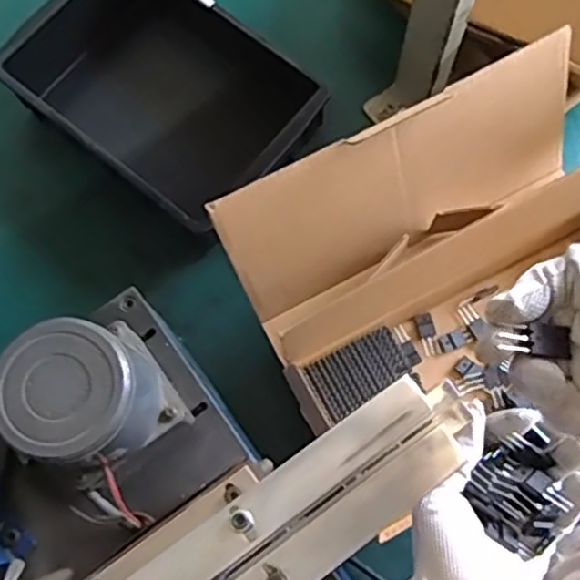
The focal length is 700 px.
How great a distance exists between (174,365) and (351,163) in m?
0.210

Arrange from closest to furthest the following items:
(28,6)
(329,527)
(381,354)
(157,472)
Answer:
(329,527)
(157,472)
(381,354)
(28,6)

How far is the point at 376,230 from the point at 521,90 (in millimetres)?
170

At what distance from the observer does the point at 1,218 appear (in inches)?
29.57

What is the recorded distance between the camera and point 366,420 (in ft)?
1.204

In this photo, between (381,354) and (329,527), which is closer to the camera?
(329,527)

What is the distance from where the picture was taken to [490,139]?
23.91 inches

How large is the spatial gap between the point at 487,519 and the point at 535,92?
0.357m

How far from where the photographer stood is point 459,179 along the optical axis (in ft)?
2.052

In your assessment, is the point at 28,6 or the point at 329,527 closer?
the point at 329,527

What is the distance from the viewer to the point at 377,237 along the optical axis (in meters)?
0.631

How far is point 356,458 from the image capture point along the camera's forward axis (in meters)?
0.363

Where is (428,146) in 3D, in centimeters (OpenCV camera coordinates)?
(11.6, -12.1, 57.8)

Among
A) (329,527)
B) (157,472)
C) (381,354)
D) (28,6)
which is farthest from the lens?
(28,6)

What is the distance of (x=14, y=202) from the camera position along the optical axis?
752 millimetres

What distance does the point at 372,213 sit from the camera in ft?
2.000

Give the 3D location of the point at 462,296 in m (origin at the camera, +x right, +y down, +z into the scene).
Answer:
(0.160, 0.006, 0.639)

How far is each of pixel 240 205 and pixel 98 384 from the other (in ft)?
0.686

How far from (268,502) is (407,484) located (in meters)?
0.073

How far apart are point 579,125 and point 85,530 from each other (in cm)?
64.7

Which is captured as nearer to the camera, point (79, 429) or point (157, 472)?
point (79, 429)

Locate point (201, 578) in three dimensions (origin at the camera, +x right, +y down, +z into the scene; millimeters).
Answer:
(-44, 143, 350)

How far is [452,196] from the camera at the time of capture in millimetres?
635
